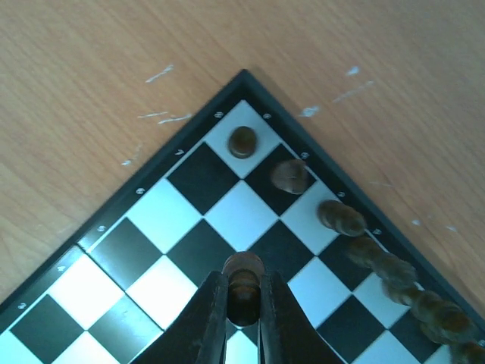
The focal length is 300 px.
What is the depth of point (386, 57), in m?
0.190
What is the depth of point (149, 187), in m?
0.172
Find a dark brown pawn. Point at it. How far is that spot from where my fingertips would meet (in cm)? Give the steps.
Where the fingertips would meet: pixel (246, 286), depth ≈ 9.5 cm
Dark brown pawn: pixel (243, 139), depth ≈ 14.2 cm
Ahead = object depth - fingertip depth = 14.2 - 9.5 = 4.7 cm
Right of the fingertips ≈ -0.1 cm
Down from the fingertips ≈ -5.4 cm
Total distance = √(ahead² + right² + down²) = √(4.7² + (-0.1)² + (-5.4)²) = 7.2 cm
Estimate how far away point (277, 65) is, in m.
0.188
